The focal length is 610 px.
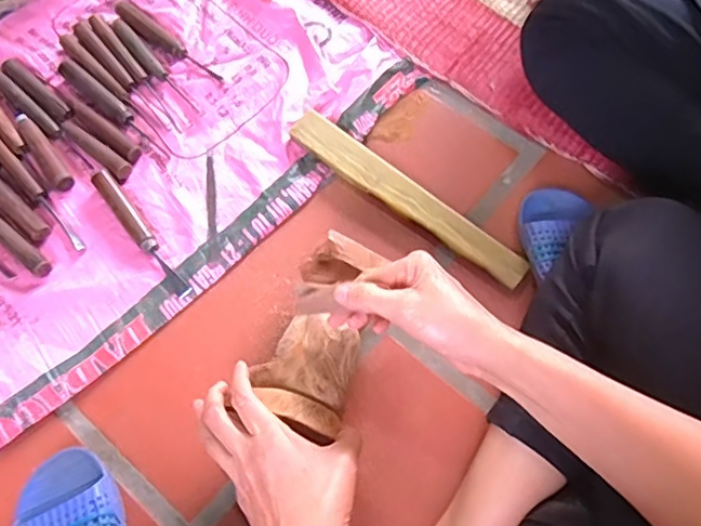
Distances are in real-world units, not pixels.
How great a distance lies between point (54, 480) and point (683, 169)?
0.62 metres

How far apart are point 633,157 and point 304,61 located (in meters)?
0.37

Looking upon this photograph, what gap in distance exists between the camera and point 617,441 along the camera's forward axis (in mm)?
401

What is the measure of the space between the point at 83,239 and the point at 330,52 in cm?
34.6

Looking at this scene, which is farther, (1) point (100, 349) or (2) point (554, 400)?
(1) point (100, 349)

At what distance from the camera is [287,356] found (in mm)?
493

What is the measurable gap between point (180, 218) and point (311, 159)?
15.3 centimetres

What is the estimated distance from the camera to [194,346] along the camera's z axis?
59.1 centimetres

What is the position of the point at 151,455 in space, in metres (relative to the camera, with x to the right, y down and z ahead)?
(-0.180, 0.174, 0.551)

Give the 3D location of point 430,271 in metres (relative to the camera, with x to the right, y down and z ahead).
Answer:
(0.058, 0.006, 0.447)

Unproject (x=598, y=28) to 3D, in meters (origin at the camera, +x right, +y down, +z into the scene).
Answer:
(0.232, -0.219, 0.579)

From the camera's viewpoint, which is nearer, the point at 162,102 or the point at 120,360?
the point at 120,360

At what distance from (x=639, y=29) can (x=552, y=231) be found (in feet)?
0.66

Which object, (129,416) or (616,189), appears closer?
(129,416)

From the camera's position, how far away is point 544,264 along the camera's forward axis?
0.57 m

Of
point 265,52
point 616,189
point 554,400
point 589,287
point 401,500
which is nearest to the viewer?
point 554,400

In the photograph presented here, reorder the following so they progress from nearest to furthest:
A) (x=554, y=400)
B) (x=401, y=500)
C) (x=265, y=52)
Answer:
(x=554, y=400) → (x=401, y=500) → (x=265, y=52)

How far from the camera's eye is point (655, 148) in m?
0.58

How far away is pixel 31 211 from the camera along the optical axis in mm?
640

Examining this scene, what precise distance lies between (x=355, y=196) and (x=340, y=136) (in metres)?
0.07

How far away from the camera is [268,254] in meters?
0.62

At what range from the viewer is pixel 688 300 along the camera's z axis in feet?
1.51

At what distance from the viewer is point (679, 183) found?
1.901ft
